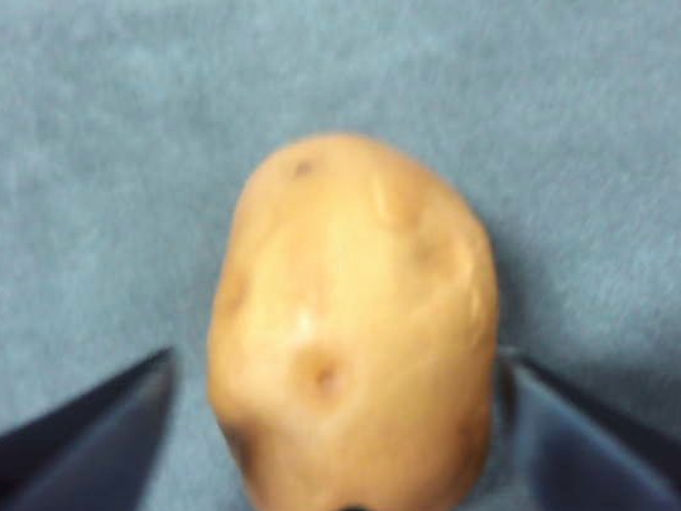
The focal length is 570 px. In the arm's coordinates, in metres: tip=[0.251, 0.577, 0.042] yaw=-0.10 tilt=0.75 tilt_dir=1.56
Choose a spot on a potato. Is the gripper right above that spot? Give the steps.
Potato: pixel (356, 330)
Spot straight below the gripper: (346, 361)
Offset right in the picture ≈ 0.005 m
Offset up in the picture ≈ -0.001 m
Picture right, in the arm's axes = (cos(yaw), sin(yaw)) = (cos(-0.10), sin(-0.10)) = (0.995, -0.100)
Picture up, in the arm's axes = (-sin(yaw), cos(yaw)) = (0.100, 0.995)
Move = offset right · picture right + offset up · picture up = 0.005 · (0.995, -0.100) + (-0.001) · (0.100, 0.995) = (0.005, -0.001) m
Goal = tip + move = (0.251, 0.577) + (0.005, -0.001) = (0.256, 0.576) m
Length of the move = √(0.005² + (-0.001)²) = 0.005 m
Lined up (within 0.02 m)? 0.005 < 0.02, so yes
